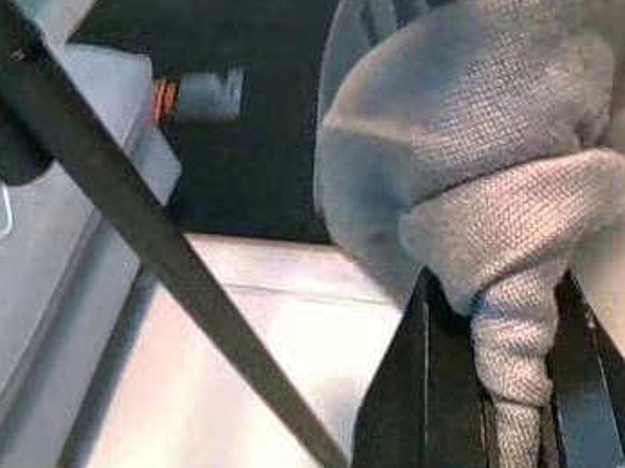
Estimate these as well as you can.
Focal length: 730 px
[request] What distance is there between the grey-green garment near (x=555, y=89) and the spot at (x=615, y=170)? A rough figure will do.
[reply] 1 centimeter
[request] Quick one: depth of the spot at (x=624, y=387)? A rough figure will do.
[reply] 7 centimeters
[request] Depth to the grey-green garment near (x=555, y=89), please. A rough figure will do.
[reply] 7 centimeters
